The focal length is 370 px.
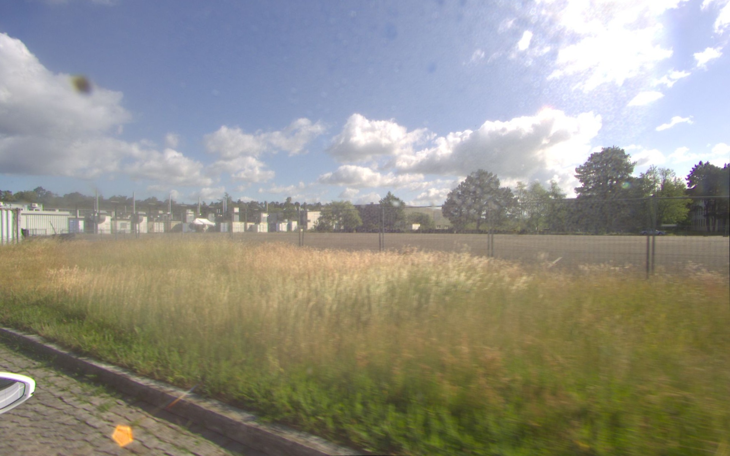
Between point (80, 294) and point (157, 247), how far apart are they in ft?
19.1

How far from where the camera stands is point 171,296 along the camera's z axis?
593 centimetres

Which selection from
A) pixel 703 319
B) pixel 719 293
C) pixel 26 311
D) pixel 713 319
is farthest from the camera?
pixel 26 311

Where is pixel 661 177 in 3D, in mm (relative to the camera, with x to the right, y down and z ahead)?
(62693, -11646, 78971)

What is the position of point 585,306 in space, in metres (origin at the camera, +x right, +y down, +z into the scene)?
(3.01, 0.94, 5.11)

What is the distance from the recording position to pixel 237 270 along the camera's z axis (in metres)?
8.07

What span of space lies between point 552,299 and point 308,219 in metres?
9.92

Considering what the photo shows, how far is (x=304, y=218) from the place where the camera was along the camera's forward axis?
1408 cm

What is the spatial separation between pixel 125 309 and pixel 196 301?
3.20 feet

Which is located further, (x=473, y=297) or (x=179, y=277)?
(x=179, y=277)

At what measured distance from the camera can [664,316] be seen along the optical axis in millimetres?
4635

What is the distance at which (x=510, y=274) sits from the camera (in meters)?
6.99

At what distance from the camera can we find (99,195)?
7716cm

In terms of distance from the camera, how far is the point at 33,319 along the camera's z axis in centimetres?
557

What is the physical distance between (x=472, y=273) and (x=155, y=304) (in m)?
4.80

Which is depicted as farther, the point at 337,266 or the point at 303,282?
the point at 337,266

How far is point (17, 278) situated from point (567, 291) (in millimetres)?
11458

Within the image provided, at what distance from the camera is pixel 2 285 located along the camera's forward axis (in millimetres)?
7729

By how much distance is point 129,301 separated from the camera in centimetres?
587

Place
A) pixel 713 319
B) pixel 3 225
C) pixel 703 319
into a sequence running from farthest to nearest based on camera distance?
pixel 3 225, pixel 713 319, pixel 703 319

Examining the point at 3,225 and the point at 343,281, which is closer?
the point at 343,281

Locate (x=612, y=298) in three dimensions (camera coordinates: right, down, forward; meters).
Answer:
(3.65, 0.90, 5.52)

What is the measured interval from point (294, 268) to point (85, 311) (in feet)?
13.5
